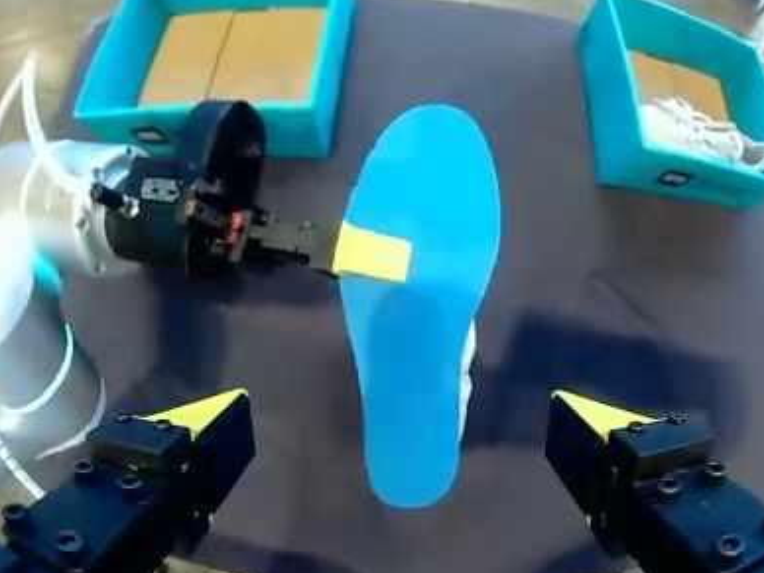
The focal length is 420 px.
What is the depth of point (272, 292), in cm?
53.7
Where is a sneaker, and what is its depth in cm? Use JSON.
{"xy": [674, 123], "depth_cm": 52.9}
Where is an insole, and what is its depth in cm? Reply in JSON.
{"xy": [428, 191], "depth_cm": 23.4}
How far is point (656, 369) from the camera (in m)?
0.53
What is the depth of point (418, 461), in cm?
23.9
